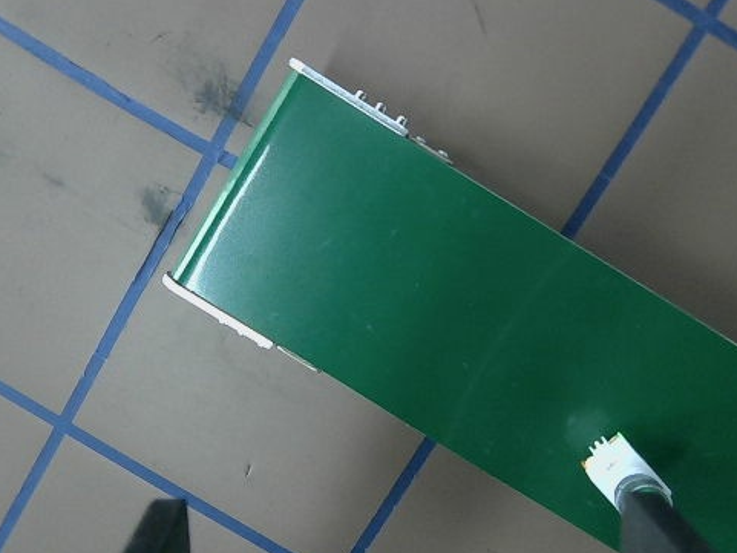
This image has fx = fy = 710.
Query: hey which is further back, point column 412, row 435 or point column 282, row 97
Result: Point column 412, row 435, it's more distant.
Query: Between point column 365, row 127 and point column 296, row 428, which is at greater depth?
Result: Point column 296, row 428 is the more distant one.
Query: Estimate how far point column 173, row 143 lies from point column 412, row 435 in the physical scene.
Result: approx 27.2 centimeters
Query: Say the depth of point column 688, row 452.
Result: Estimated at 44.4 centimeters.
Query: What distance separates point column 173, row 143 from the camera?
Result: Approximately 49.3 centimeters.
